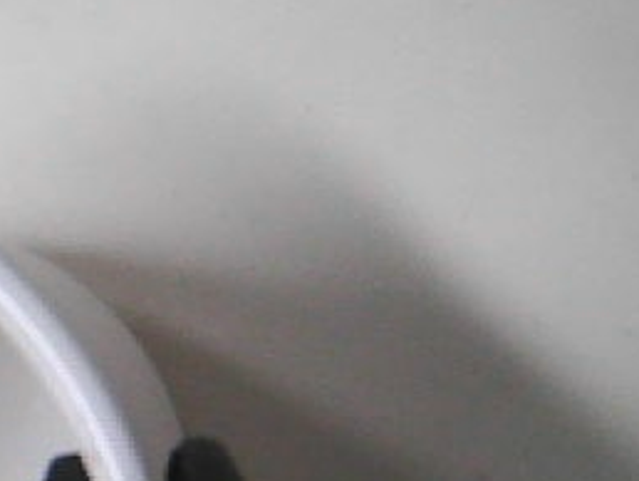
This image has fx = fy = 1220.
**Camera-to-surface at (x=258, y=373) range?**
19.3 centimeters

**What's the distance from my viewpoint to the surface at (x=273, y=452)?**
19.1 centimeters

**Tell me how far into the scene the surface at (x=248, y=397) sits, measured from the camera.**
19.3 centimeters

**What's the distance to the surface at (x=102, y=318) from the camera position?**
19.4 centimeters

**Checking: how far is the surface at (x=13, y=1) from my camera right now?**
20.9 centimeters

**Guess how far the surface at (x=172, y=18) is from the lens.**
20.3 centimeters

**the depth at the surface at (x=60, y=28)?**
20.6 centimeters

